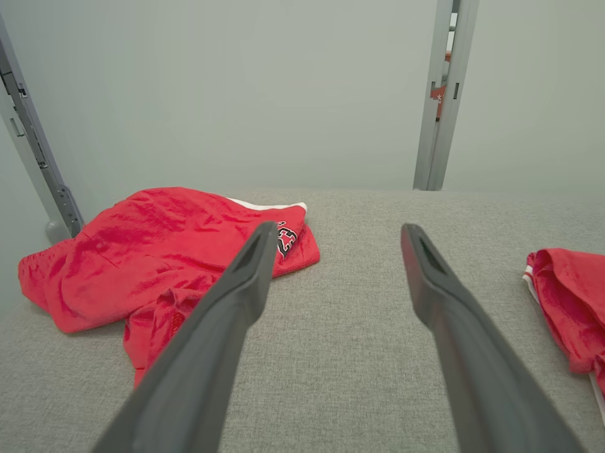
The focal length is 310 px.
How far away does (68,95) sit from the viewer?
770 millimetres

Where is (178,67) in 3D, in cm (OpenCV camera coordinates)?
(-28.2, -36.4, 70.5)

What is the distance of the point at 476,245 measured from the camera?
32.9 centimetres

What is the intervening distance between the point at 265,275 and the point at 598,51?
890 mm

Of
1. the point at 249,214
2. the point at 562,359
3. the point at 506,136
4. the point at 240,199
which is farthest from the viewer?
the point at 506,136

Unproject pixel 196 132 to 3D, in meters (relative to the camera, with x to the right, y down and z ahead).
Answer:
(-0.264, -0.237, 0.781)

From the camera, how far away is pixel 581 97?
0.62 meters

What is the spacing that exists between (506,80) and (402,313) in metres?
0.65

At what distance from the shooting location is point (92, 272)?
0.986 feet

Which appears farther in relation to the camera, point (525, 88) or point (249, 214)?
point (525, 88)

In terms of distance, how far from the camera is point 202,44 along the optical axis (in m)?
0.67

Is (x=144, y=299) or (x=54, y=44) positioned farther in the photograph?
(x=54, y=44)

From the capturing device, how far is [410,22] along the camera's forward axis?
1.967 ft

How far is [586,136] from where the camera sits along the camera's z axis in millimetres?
659

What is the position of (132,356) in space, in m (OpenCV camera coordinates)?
(-0.123, 0.094, 0.232)

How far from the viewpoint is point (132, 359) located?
0.756ft

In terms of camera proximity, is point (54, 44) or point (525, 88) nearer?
point (525, 88)

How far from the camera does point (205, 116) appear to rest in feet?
2.48

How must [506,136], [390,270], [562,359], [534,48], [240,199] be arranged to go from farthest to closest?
[506,136], [534,48], [240,199], [390,270], [562,359]

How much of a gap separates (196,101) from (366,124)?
0.41 meters

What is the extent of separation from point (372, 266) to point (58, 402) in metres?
0.27

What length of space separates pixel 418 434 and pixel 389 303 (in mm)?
103

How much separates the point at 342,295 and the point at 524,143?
2.288 ft
